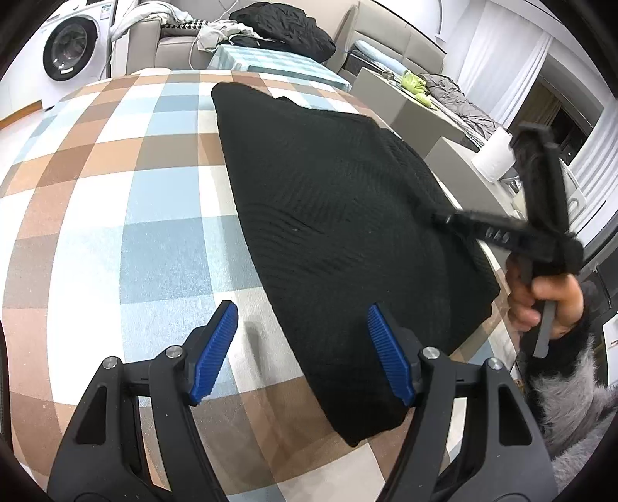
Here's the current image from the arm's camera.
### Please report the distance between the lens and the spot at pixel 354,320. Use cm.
about 13.9 cm

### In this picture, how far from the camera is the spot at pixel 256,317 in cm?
about 15.7 cm

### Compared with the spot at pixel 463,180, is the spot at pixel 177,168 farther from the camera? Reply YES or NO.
NO

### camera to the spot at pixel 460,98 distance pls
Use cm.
about 201.7 cm

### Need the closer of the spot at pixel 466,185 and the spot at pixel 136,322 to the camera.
the spot at pixel 136,322

